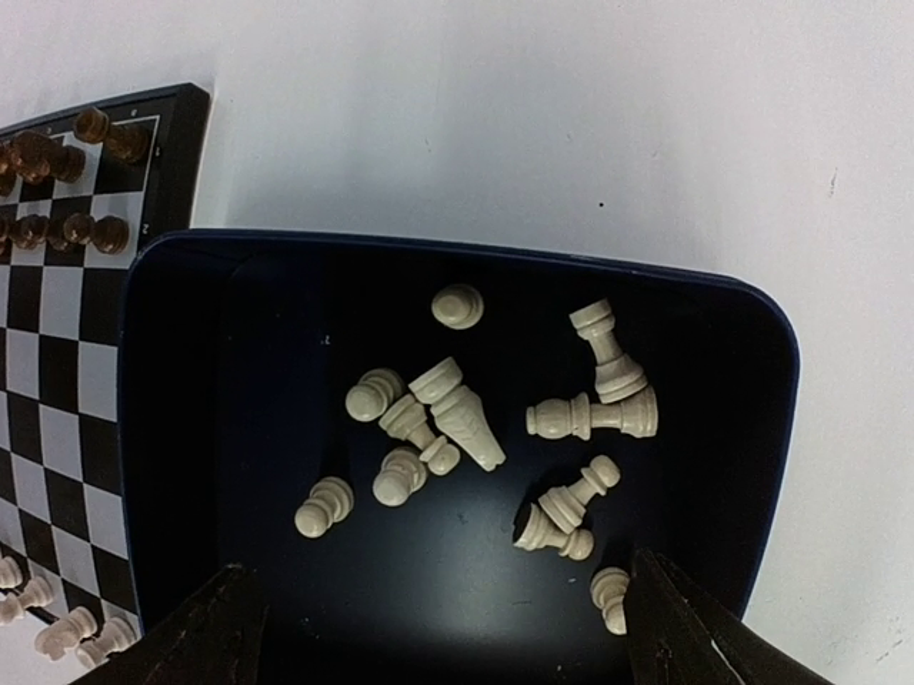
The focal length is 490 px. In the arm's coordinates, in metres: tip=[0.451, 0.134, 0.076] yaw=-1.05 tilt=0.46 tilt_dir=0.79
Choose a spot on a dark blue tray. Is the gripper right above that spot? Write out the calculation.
Dark blue tray: pixel (172, 428)
Going straight down, the gripper lands at: (471, 487)
Gap right in the picture ≈ -0.100 m
Gap up in the picture ≈ 0.023 m
Picture right, in the arm's axes = (cos(yaw), sin(yaw)) = (cos(-1.05), sin(-1.05)) = (0.498, -0.867)
Picture up, in the arm's axes = (-sin(yaw), cos(yaw)) = (0.867, 0.498)
Move = gap right × picture right + gap up × picture up = -0.100 × (0.498, -0.867) + 0.023 × (0.867, 0.498) = (-0.030, 0.098) m
New position = tip + move = (0.451, 0.134) + (-0.030, 0.098) = (0.421, 0.232) m
Distance to move = √((-0.030)² + 0.098²) = 0.102 m
Lined up (within 0.02 m)? 0.102 ≥ 0.02, so no
